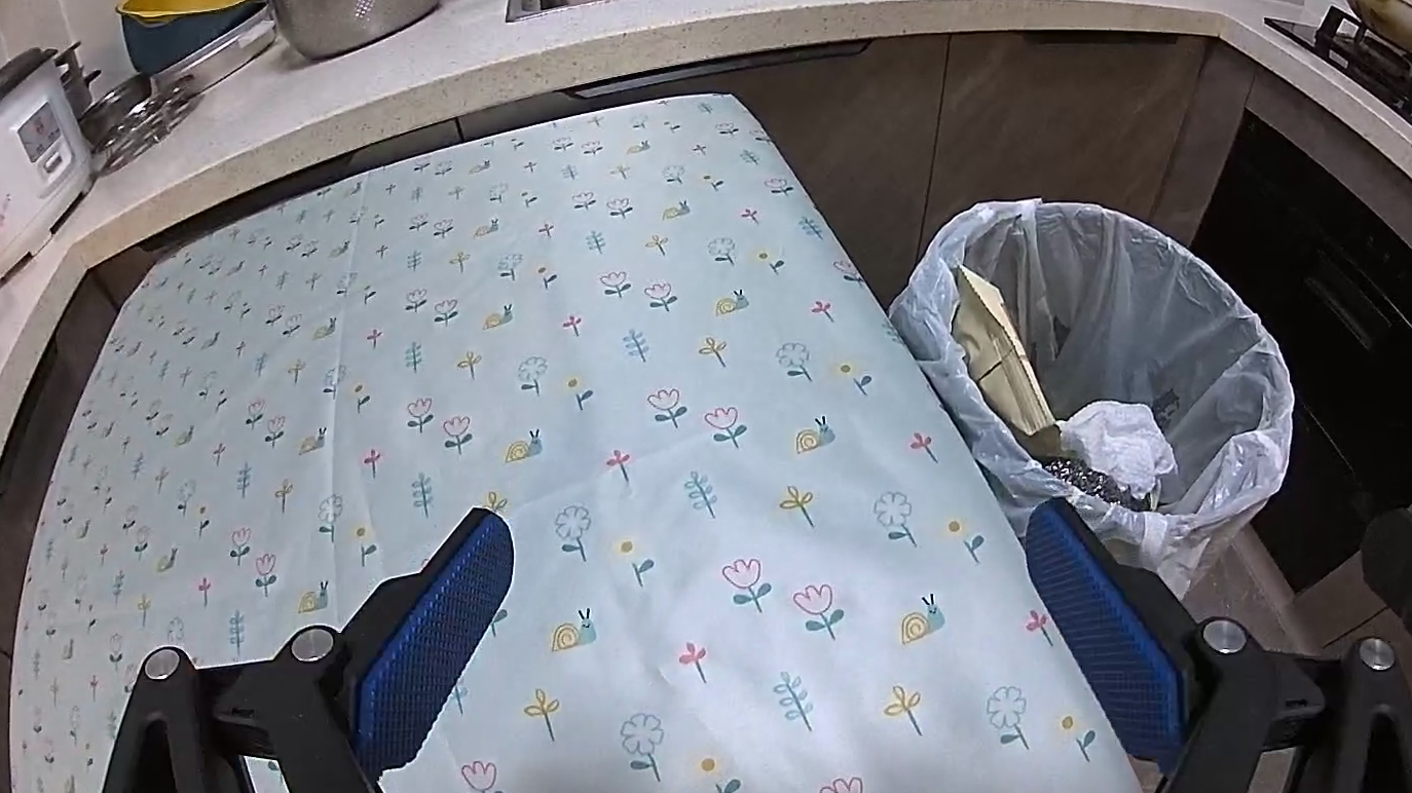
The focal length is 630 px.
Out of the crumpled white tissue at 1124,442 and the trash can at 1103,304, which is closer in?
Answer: crumpled white tissue
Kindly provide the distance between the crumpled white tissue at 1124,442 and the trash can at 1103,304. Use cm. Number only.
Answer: 12.8
